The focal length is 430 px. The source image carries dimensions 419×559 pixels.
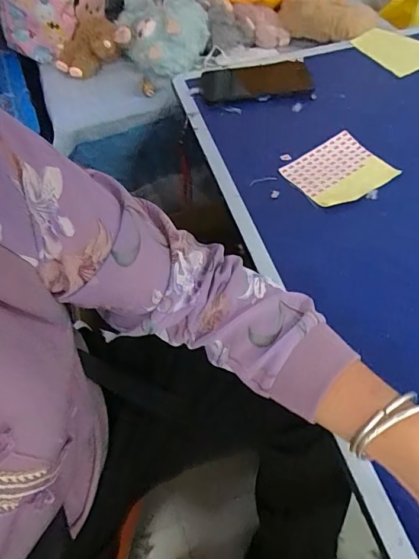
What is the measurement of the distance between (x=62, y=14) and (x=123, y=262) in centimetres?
61.5

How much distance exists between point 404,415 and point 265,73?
0.566m

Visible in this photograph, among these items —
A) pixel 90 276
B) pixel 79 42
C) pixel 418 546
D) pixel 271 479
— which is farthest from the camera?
pixel 79 42

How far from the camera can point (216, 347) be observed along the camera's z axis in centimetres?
37.0

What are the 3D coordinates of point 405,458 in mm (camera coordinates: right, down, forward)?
(126, 114, 275)

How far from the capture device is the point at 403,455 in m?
0.276

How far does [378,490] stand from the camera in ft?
1.123

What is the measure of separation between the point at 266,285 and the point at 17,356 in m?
0.198

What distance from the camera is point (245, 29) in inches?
28.63

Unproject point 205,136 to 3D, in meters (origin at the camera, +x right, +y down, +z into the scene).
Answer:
(-0.005, -0.200, 0.601)

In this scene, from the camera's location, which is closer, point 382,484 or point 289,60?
point 382,484

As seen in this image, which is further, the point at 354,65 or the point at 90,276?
the point at 354,65

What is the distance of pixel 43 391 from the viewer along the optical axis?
298mm

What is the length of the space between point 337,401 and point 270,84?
50.8 centimetres

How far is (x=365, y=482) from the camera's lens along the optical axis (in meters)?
0.348

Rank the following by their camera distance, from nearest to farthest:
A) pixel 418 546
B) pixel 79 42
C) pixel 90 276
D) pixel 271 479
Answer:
pixel 90 276, pixel 418 546, pixel 271 479, pixel 79 42

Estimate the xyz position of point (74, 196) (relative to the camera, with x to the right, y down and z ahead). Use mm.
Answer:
(-82, -50, 261)

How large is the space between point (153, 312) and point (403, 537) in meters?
0.257

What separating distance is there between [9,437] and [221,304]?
179mm

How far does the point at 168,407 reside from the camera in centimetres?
51.9

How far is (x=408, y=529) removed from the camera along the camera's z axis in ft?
1.072

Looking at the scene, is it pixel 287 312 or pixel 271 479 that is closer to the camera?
pixel 287 312

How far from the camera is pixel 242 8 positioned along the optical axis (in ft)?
2.412
